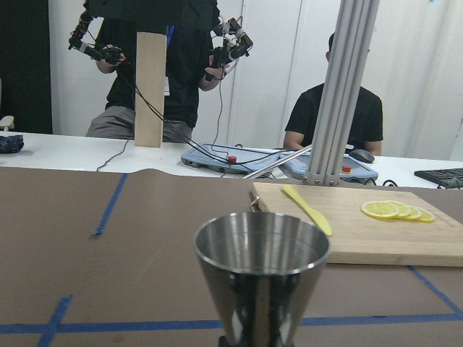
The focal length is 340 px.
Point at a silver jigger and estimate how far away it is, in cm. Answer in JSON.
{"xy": [262, 259], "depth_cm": 14.3}
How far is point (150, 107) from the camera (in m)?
1.197
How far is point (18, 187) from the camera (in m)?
0.543
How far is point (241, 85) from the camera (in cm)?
250.7
